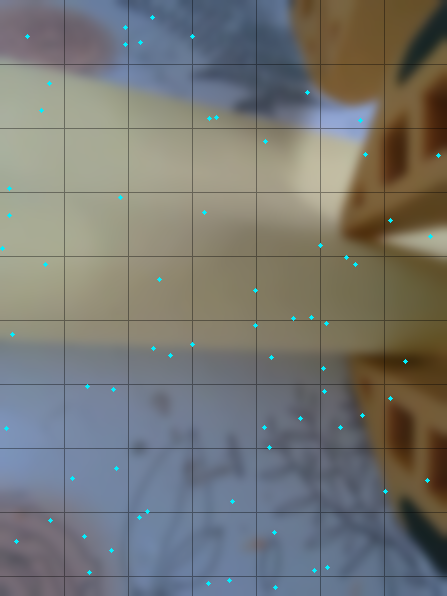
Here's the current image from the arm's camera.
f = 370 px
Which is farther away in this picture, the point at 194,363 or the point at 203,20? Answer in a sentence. The point at 203,20 is farther.
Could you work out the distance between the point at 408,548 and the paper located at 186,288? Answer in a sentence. I get 7.0 cm.
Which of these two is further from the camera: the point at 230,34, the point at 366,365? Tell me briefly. The point at 230,34, by depth.
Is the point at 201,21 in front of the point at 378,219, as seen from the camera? no
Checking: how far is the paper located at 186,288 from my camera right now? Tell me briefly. Maybe 7.8 cm.
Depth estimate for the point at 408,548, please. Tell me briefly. 7.3 cm from the camera.
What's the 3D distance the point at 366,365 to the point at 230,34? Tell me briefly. About 14.0 cm.
